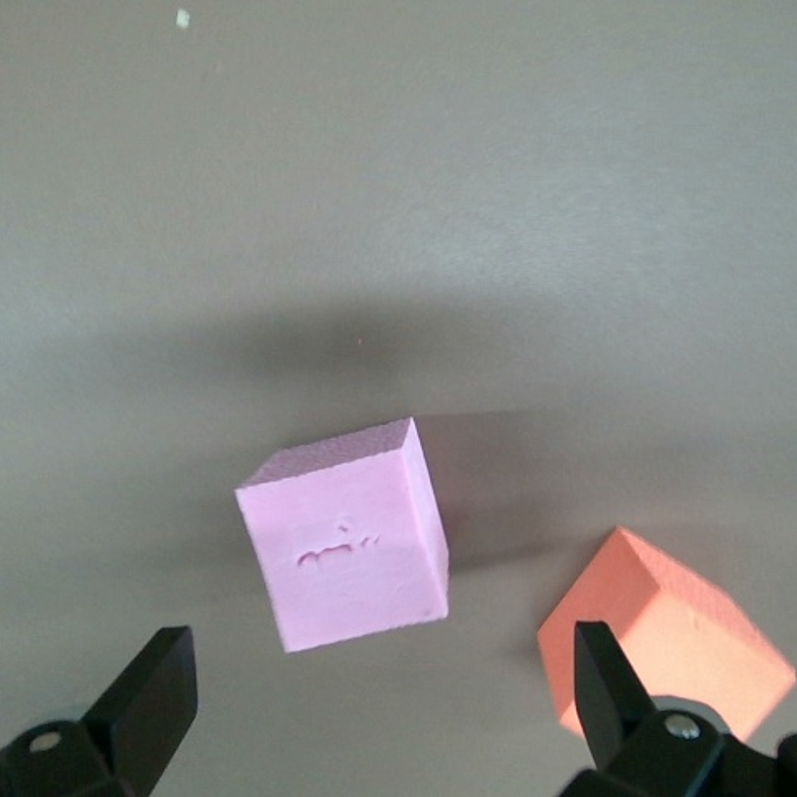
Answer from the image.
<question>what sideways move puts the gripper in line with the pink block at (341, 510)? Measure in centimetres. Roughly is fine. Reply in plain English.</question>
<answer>Should be 2 cm to the left.</answer>
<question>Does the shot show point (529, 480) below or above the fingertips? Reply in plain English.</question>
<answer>In the shot, point (529, 480) is above the fingertips.</answer>
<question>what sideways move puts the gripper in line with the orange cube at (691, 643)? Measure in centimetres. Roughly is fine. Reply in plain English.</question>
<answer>Should be 10 cm to the right.</answer>
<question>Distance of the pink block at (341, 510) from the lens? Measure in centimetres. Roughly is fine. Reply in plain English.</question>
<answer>It's about 22 cm away.</answer>
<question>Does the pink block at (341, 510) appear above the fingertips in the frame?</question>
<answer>Yes.</answer>
